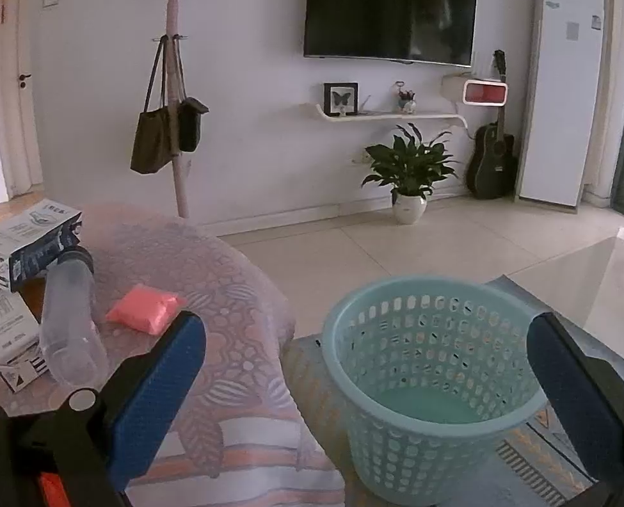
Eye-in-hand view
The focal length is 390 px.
Could you estimate how far point (225, 340) is from the camera?
A. 22 centimetres B. 30 centimetres
B.
Could you estimate how far point (320, 374) is from the camera?
A. 72 centimetres B. 30 centimetres C. 19 centimetres D. 46 centimetres
A.
Could you estimate how far point (424, 69) is from the camera?
A. 202 centimetres B. 46 centimetres C. 123 centimetres D. 75 centimetres
A.
Could you estimate how far point (386, 129) is from the camera?
A. 147 centimetres B. 102 centimetres C. 211 centimetres D. 71 centimetres
C.
